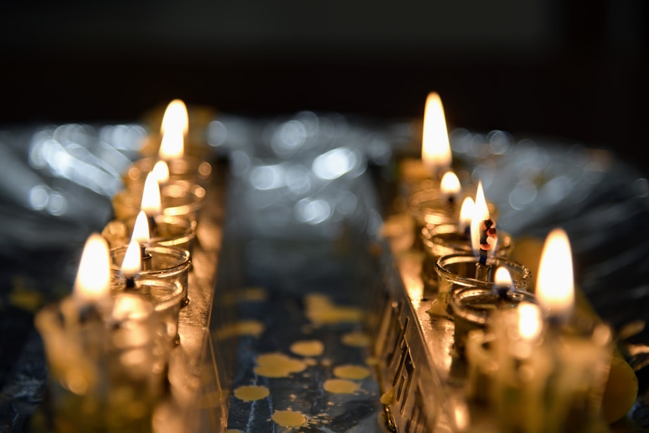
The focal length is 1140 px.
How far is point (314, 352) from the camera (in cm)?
33.8
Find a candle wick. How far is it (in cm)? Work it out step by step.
Pixel: (485, 238)
Opposite edges: (481, 264), (490, 218)
Apparent span = √((490 − 481)² + (264 − 218)²) = 47 px
True span ≈ 1.2 cm
Distance = focal length × true span / apparent span = 1140 × 1.2 / 47 = 29.1 cm
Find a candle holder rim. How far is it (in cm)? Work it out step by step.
Pixel: (480, 282)
Opposite edges: (435, 267), (531, 275)
Apparent span = √((531 − 435)² + (275 − 267)²) = 96 px
True span ≈ 2.4 cm
Distance = focal length × true span / apparent span = 1140 × 2.4 / 96 = 28.5 cm
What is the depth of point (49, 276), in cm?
38.5
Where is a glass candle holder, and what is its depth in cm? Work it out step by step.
Pixel: (466, 274)
Opposite edges: (438, 284), (526, 267)
Apparent span = √((526 − 438)² + (284 − 267)²) = 90 px
True span ≈ 2.3 cm
Distance = focal length × true span / apparent span = 1140 × 2.3 / 90 = 29.1 cm
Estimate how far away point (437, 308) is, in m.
0.291
